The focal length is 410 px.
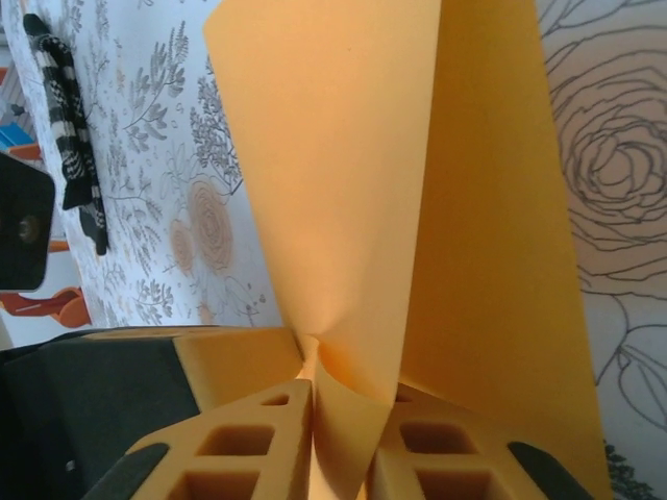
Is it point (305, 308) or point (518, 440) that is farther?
point (305, 308)

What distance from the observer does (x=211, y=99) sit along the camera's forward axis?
14.6cm

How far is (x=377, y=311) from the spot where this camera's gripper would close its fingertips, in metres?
0.022

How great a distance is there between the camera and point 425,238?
85 mm

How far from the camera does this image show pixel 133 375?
0.348 feet

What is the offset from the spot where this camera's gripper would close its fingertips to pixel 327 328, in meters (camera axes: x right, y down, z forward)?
(-0.003, -0.011, 0.026)

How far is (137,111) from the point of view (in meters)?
0.209

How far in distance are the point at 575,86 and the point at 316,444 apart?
7.8 centimetres

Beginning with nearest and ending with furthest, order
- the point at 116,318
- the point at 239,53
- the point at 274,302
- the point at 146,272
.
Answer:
1. the point at 239,53
2. the point at 274,302
3. the point at 146,272
4. the point at 116,318

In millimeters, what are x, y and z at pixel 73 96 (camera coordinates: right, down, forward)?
(-187, -110, 292)

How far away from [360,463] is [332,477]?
1.2 centimetres

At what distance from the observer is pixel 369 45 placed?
8.5 cm

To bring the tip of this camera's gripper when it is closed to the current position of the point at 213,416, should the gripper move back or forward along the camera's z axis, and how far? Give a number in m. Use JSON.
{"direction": "back", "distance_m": 0.020}

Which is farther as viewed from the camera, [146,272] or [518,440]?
[146,272]

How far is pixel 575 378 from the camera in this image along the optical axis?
0.226 ft

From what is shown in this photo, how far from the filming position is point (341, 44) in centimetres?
9.1

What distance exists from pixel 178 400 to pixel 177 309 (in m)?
0.142

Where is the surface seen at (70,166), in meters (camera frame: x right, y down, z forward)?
(-0.194, -0.061, 0.299)

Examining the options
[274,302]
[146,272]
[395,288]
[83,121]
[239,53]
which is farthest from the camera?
[83,121]

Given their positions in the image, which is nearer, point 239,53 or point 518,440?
point 518,440

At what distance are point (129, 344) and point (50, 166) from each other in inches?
19.92

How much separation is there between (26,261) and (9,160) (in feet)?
0.114

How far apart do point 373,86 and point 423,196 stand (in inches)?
1.01

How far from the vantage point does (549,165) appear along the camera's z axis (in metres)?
0.065

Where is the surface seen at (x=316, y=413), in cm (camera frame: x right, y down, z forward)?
(-0.4, 3.4, 8.4)

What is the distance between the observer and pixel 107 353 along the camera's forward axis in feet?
0.349

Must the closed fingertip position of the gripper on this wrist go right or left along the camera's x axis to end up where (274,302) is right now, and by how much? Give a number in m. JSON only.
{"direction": "left", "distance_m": 0.022}
